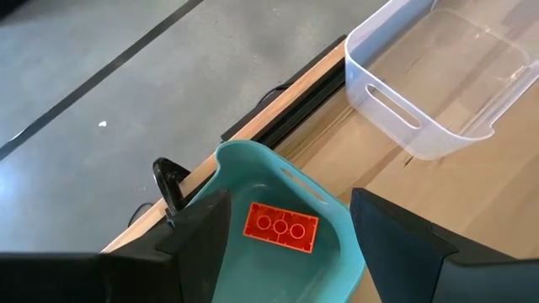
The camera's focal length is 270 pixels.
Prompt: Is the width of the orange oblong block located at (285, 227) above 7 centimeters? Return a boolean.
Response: False

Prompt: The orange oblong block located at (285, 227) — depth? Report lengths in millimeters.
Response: Close to 255 millimeters.

